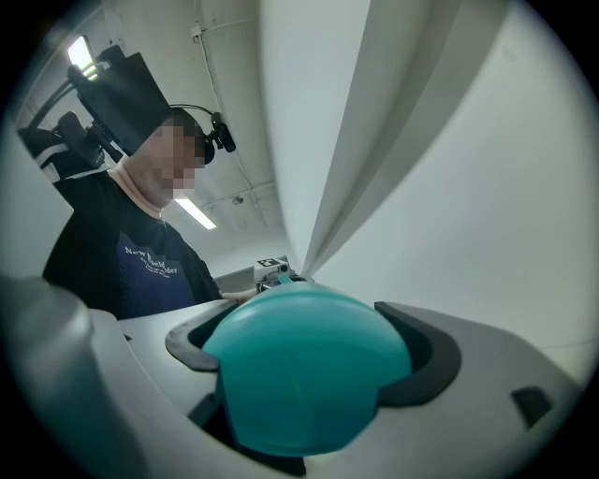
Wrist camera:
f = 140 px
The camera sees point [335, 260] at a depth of 1.16 metres.
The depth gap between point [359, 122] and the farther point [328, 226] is 0.65 metres.
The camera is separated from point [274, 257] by 3.57 metres.
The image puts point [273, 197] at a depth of 2.92 metres.
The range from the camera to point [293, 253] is 3.59 metres.
